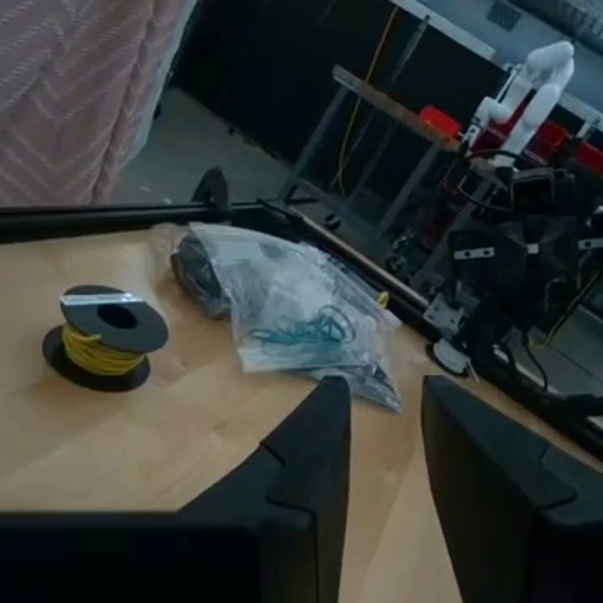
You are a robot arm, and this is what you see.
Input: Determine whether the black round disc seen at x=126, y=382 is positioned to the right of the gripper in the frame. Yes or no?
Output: No.
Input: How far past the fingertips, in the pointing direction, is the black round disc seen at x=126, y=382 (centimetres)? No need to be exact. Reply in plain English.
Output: 21 cm ahead.
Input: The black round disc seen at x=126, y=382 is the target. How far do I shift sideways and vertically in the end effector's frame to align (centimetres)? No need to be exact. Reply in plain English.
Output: The gripper should go 15 cm left and 11 cm down.
